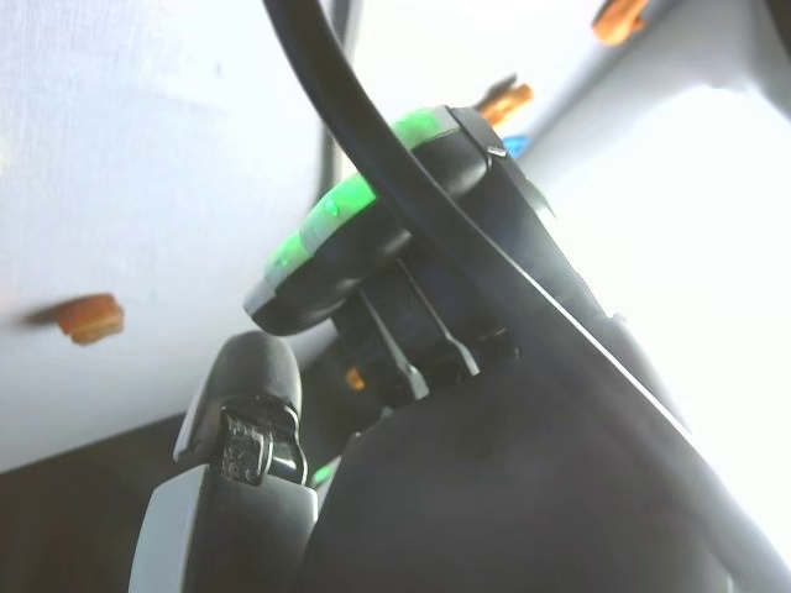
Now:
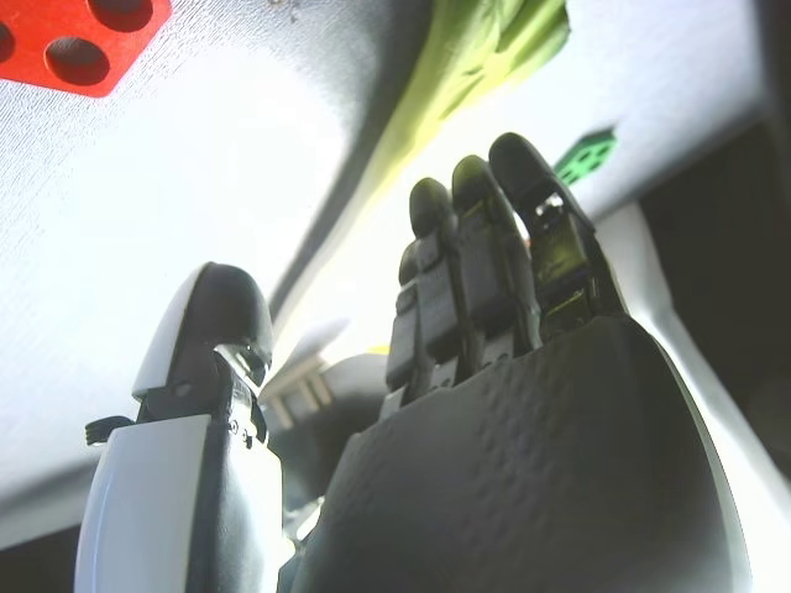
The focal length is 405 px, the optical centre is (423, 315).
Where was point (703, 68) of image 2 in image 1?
out of view
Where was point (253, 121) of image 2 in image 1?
out of view
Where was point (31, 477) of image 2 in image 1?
[167, 327]
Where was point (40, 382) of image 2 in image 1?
[132, 205]
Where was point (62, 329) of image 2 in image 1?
[127, 135]
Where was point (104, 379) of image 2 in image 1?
[184, 207]
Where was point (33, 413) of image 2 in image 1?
[141, 244]
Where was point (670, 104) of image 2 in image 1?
out of view
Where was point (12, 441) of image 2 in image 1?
[136, 278]
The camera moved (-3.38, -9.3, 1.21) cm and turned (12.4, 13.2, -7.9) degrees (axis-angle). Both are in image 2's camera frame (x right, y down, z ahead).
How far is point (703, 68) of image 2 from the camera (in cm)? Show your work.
In image 1: out of view, so can't triangulate
Depth ~ 29.7 cm
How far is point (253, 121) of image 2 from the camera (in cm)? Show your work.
In image 1: out of view, so can't triangulate
Depth ~ 15.3 cm
